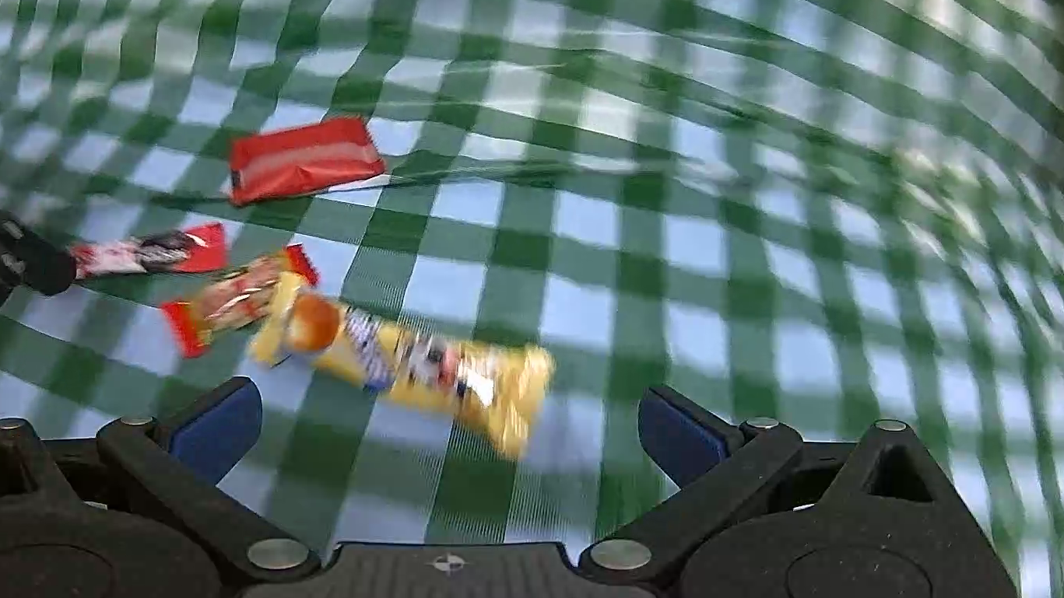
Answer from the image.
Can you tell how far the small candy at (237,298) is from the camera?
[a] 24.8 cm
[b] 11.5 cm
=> [a] 24.8 cm
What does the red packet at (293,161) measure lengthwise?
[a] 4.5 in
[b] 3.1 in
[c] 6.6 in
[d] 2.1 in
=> [b] 3.1 in
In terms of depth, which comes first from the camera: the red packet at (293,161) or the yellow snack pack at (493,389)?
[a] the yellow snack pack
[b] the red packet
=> [a] the yellow snack pack
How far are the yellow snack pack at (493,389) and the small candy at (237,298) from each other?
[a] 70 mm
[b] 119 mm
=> [b] 119 mm
